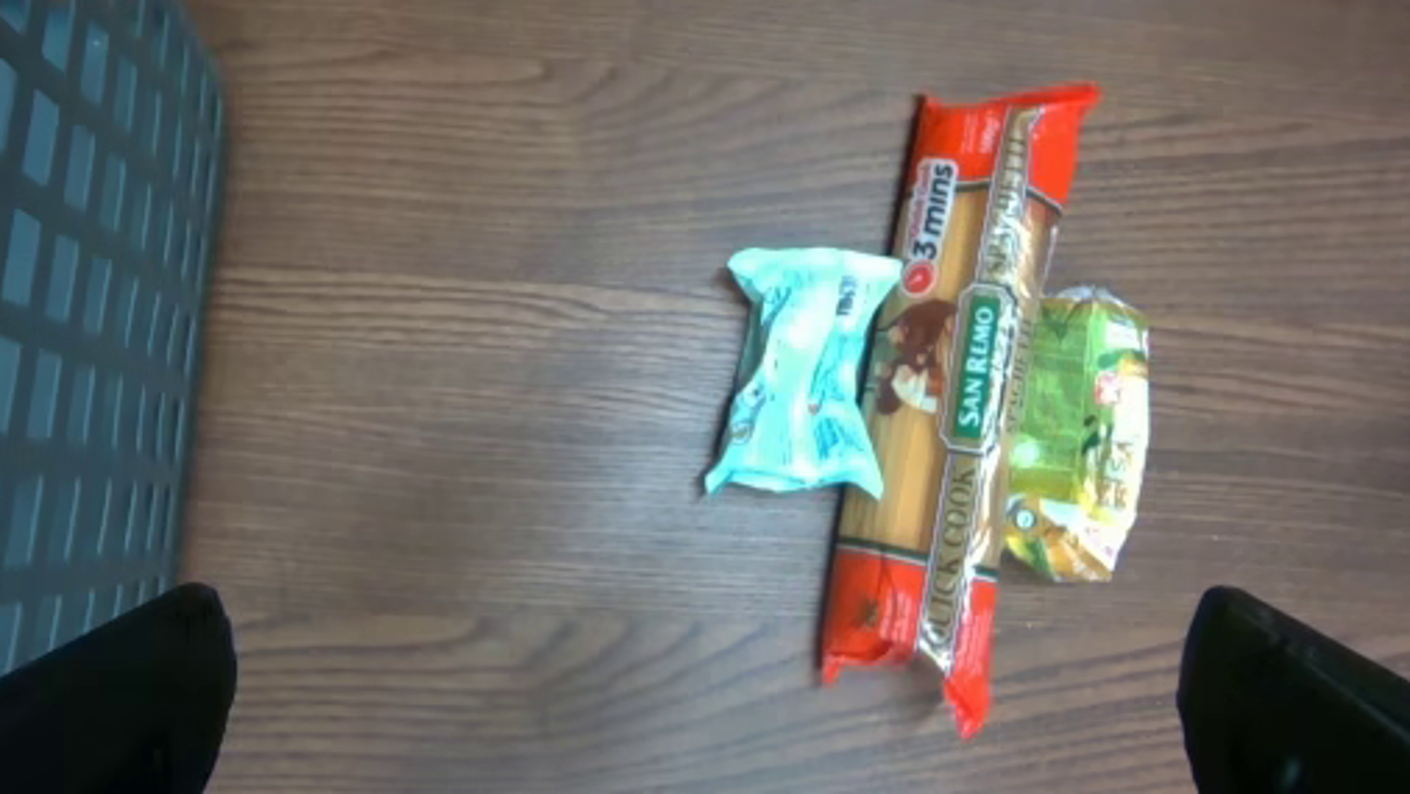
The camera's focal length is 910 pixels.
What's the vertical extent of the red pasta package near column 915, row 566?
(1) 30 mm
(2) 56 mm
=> (2)
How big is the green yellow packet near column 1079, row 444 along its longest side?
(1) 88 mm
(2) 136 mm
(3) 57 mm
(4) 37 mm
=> (2)
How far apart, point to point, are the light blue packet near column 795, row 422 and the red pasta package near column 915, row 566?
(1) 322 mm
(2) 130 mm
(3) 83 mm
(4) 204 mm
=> (3)
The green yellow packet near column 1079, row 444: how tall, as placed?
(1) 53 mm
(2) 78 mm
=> (1)
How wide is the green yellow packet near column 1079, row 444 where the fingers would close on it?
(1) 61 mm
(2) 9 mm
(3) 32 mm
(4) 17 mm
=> (1)
